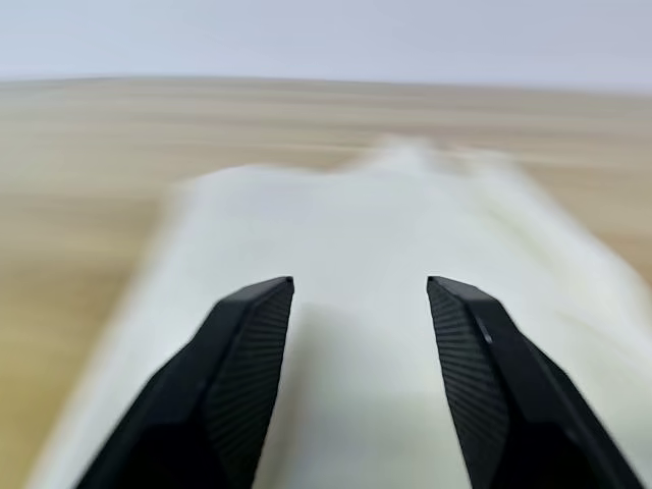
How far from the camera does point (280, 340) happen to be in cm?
8.9

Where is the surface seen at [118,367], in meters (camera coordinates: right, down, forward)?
(-0.102, 0.050, 0.147)

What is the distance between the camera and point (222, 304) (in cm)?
7.1

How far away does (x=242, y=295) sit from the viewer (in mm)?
74

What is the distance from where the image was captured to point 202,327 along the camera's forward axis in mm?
65

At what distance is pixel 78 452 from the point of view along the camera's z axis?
0.421 feet

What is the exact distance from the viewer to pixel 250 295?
74 millimetres

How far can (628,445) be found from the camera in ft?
0.424

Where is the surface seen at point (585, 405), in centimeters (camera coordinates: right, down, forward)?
(4.9, 2.8, 5.9)

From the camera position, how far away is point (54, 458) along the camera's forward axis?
126 mm

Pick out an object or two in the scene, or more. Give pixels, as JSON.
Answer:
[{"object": "cloth", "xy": [356, 223]}]
